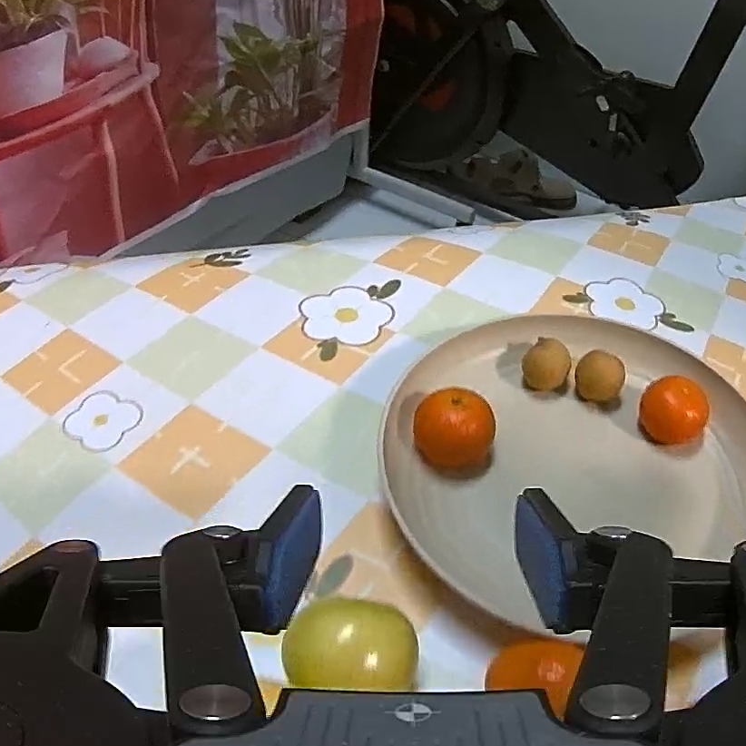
**Question:** Which side of the frame, left or right, is free of the plate @ (712, 492)? Answer in JSON.
**Answer:** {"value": "left"}

**Question:** Which half of the photo, right or left, would you crop off to get rid of the tangerine @ (546, 664)? Answer in JSON.
**Answer:** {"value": "right"}

**Question:** Sweeping your eyes across from the right edge, would the plate @ (712, 492) be seen before or after the midpoint? Answer in JSON.
**Answer:** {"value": "before"}

**Question:** Suppose someone pokes the tangerine @ (546, 664) so it slides right in the picture; does it go toward the centre or away from the centre of the frame? Answer in JSON.
**Answer:** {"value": "away from the centre"}

